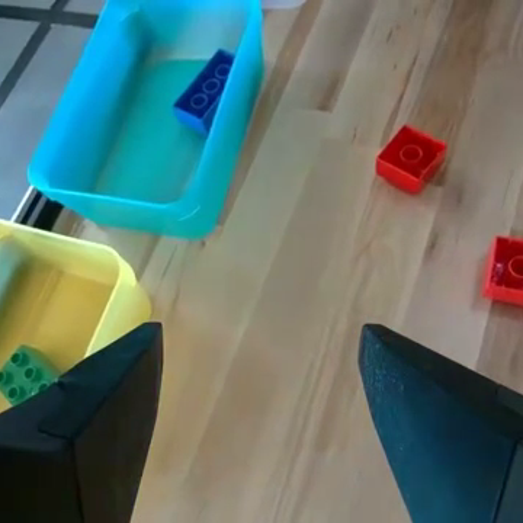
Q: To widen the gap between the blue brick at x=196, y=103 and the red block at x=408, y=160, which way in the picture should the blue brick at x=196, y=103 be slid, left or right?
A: left
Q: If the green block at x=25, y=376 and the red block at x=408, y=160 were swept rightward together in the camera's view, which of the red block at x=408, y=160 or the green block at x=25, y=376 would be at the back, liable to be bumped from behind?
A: the green block
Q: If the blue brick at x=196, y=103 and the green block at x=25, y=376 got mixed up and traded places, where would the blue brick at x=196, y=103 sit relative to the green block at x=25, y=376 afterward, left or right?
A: left
